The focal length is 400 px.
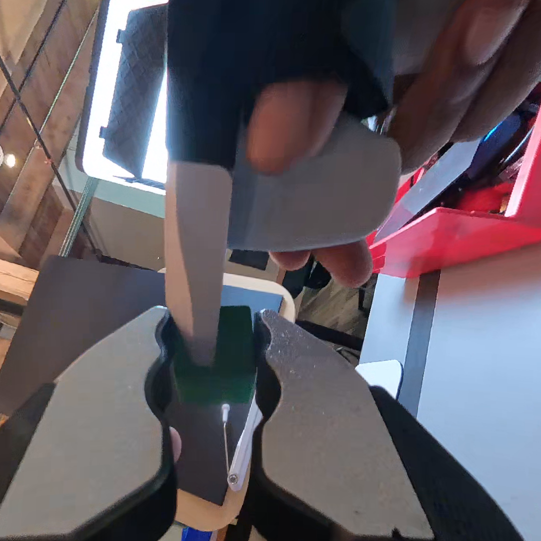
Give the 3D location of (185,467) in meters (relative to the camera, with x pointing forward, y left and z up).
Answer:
(0.479, 0.112, -0.261)

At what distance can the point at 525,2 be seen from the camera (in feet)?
0.406

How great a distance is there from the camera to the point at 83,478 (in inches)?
2.43

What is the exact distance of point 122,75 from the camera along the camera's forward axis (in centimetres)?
48.9

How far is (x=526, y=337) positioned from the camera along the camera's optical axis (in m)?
0.349

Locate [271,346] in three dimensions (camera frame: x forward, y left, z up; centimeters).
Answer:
(10.5, 0.0, -2.1)

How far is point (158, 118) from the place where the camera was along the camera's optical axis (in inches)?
19.05

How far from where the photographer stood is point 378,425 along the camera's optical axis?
83 millimetres

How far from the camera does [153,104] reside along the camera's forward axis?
0.474 m

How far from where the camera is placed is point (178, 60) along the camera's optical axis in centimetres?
8.7

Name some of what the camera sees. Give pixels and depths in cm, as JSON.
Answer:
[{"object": "small green cube", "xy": [219, 365], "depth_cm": 11.7}]
